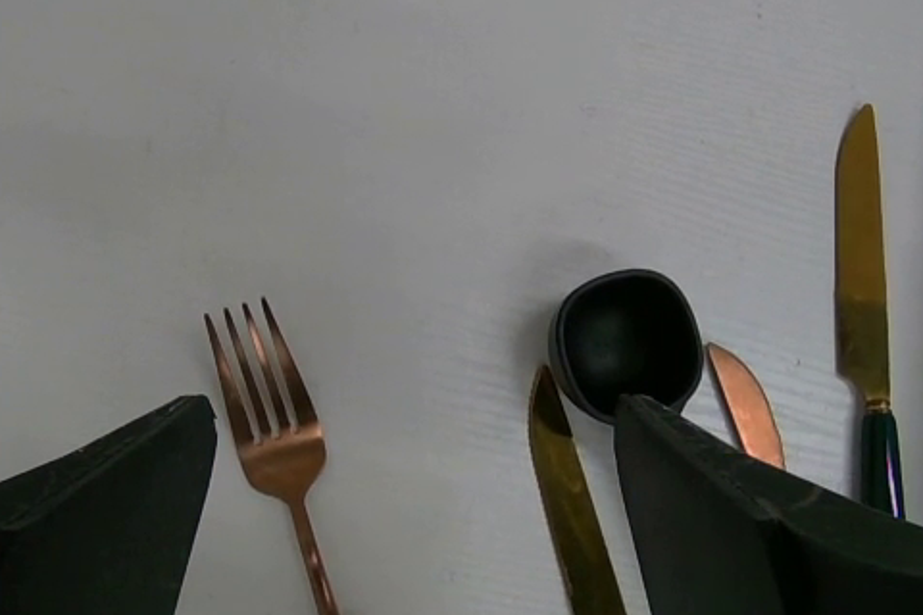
If the gold utensil located at (x=747, y=400) were moved to the other side of the gold knife located at (x=589, y=577), which way would it travel in the picture, left or right? Format: JSON
=> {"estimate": "left"}
On a slide of this picture viewed from its printed side, which way from the gold knife located at (x=589, y=577) is the gold fork located at (x=281, y=454), left or right? Format: JSON
=> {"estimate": "left"}
Were the gold utensil located at (x=747, y=400) dragged directly toward the gripper, would it drift left or right in this view? Format: JSON
=> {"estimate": "left"}
